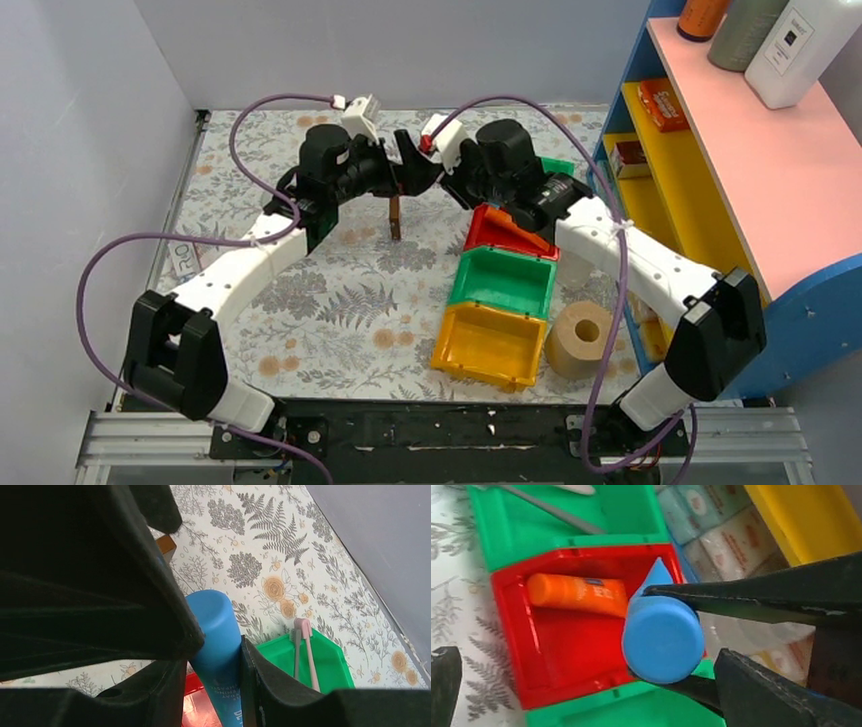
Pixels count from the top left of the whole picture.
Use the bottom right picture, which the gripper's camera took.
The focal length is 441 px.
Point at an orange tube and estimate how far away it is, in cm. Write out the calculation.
Location: (574, 592)
Opposite edges: (574, 610), (578, 577)
Size in pixels = √((578 - 574)² + (610 - 577)²) = 33 px
Real size ≈ 3.1 cm
Distance from the camera = focal length × real size / size in pixels = 441 × 3.1 / 33 = 41.4 cm
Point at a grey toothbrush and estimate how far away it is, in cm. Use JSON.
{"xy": [534, 497], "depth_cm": 42.0}
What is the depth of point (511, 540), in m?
0.382
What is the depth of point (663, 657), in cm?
15.1
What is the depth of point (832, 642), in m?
0.180
